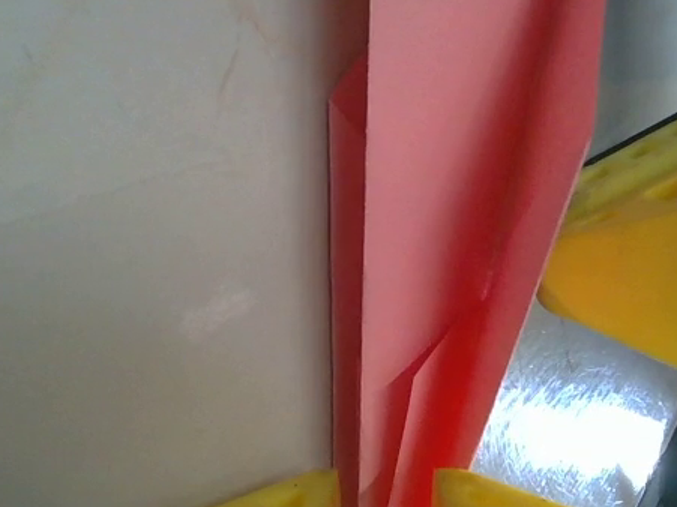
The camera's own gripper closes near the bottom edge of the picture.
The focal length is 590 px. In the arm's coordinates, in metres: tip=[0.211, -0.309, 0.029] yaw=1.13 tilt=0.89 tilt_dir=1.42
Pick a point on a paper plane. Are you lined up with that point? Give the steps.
Paper plane: at (466, 146)
Where the gripper would land if it went straight down: (325, 470)
Error right in the picture ≈ 0.031 m
Error up in the picture ≈ 0.053 m
Picture right, in the arm's axes = (cos(yaw), sin(yaw)) = (cos(1.13), sin(1.13)) = (0.427, 0.904)
Picture up, in the arm's axes = (-sin(yaw), cos(yaw)) = (-0.904, 0.427)
Move = error right · picture right + error up · picture up = 0.031 · (0.427, 0.904) + 0.053 · (-0.904, 0.427) = (-0.035, 0.051) m
Target = tip + move = (0.211, -0.309) + (-0.035, 0.051) = (0.176, -0.258) m
Length of the move = √((-0.035)² + 0.051²) = 0.062 m
Lined up (within 0.02 m)? 0.062 ≥ 0.02, so no
